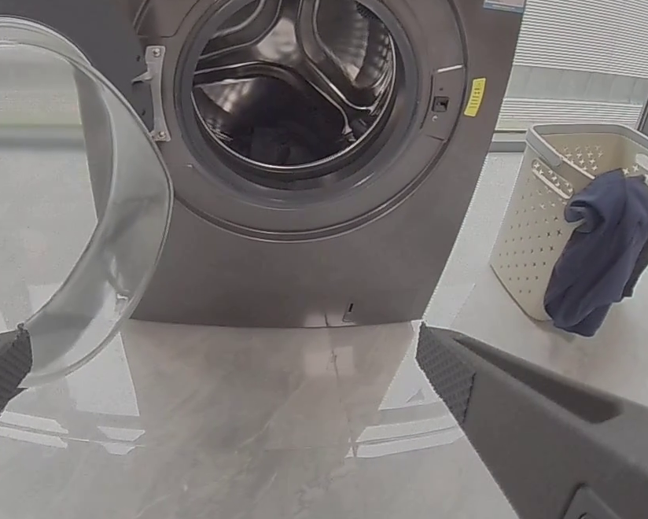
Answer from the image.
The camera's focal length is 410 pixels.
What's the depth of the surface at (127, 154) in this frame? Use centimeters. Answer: around 34.4 cm
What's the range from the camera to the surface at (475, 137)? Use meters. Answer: around 0.578 m
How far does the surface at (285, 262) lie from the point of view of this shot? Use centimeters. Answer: around 67.3 cm
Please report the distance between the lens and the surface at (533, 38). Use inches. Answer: around 52.6 in
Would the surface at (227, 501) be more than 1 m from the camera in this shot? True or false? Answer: false
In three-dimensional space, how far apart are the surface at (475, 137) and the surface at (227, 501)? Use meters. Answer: around 0.623 m
